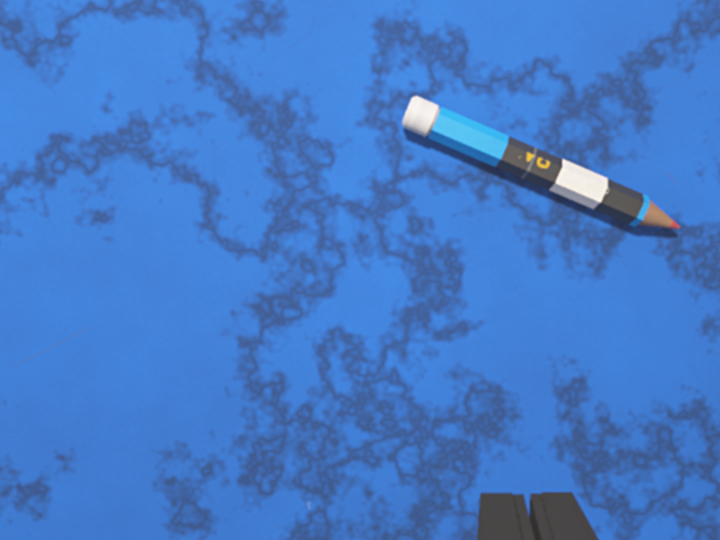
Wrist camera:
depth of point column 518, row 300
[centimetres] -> about 26.9 centimeters
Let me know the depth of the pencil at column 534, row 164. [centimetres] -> about 25.4 centimeters
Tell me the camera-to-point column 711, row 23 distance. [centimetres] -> about 25.6 centimeters
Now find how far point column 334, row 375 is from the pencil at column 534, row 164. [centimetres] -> about 9.2 centimeters
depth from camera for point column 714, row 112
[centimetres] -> about 25.9 centimeters
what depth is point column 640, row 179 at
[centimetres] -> about 26.3 centimeters
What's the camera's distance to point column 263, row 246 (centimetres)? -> about 26.9 centimeters
